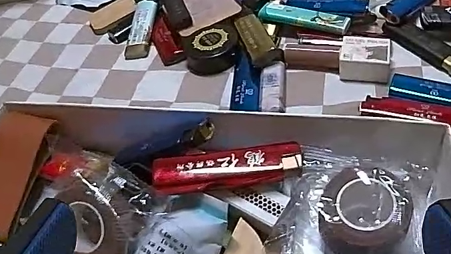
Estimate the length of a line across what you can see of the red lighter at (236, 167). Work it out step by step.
Actual size: about 7.9 cm
Edge pixels: (152, 178), (302, 159)
Apparent size = sqrt((302 - 152)^2 + (178 - 159)^2) = 151 px
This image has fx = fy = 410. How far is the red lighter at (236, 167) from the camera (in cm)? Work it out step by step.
Depth = focal length * actual size / apparent size = 410 * 7.9 / 151 = 21.5 cm
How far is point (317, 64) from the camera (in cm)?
32.7
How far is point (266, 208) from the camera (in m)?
0.208
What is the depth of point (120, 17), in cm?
43.2
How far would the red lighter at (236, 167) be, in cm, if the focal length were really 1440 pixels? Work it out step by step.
Depth = focal length * actual size / apparent size = 1440 * 7.9 / 151 = 75.3 cm
